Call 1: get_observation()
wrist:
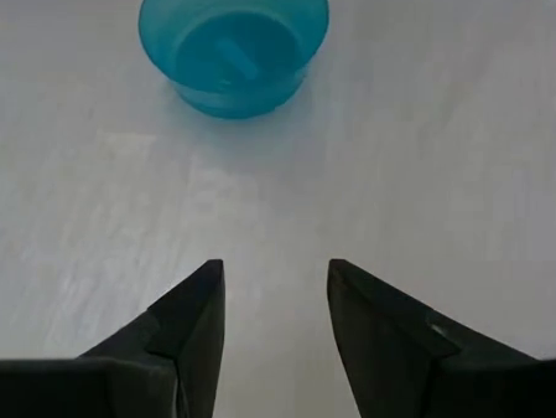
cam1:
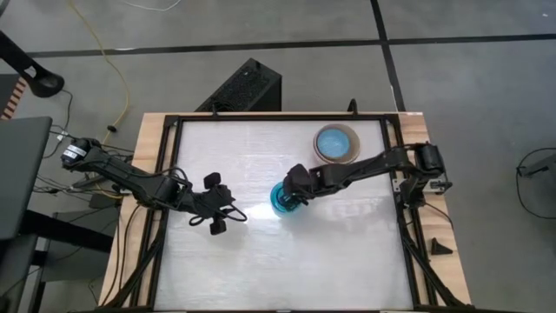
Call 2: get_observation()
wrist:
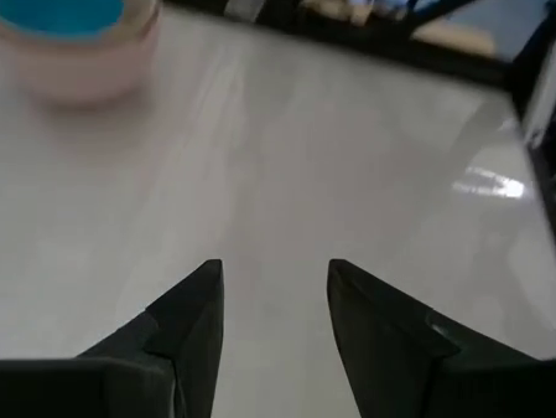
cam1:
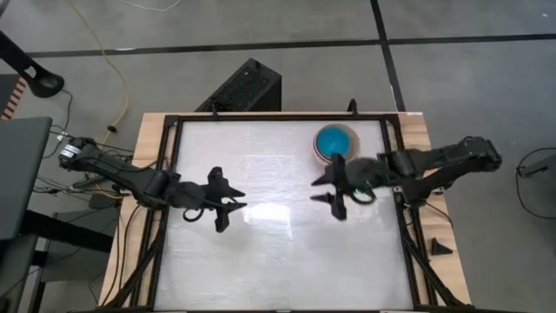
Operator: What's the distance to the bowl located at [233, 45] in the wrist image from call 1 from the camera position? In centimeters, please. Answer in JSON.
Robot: {"value_cm": 29.9}
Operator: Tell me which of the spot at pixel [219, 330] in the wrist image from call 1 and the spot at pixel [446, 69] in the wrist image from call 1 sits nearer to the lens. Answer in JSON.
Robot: {"value": "spot at pixel [219, 330] in the wrist image from call 1"}
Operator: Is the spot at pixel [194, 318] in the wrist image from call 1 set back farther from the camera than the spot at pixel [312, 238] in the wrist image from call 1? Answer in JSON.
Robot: {"value": false}
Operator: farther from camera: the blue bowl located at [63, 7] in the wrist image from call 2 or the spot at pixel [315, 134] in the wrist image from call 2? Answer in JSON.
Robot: {"value": "spot at pixel [315, 134] in the wrist image from call 2"}
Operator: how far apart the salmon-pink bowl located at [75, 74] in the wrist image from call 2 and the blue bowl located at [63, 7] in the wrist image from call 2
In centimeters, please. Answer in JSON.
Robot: {"value_cm": 7.2}
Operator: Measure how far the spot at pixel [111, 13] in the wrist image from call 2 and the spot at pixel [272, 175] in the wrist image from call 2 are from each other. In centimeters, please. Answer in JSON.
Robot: {"value_cm": 23.6}
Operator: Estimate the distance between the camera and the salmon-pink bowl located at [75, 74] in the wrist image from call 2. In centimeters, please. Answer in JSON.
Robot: {"value_cm": 38.9}
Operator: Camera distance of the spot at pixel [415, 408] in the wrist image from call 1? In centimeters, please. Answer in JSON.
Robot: {"value_cm": 6.6}
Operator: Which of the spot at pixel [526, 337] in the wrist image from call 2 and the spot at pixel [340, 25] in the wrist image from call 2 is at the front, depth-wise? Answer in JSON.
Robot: {"value": "spot at pixel [526, 337] in the wrist image from call 2"}
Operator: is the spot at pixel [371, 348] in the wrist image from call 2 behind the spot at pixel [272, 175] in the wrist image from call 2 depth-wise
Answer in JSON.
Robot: {"value": false}
